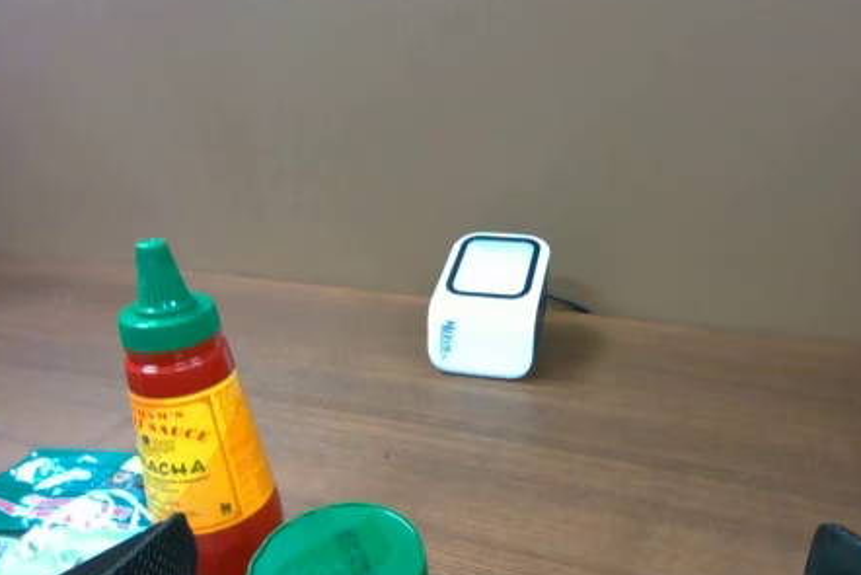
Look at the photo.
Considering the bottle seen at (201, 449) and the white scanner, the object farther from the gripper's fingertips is the white scanner.
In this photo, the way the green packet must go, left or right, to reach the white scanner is right.
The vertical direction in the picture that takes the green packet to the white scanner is up.
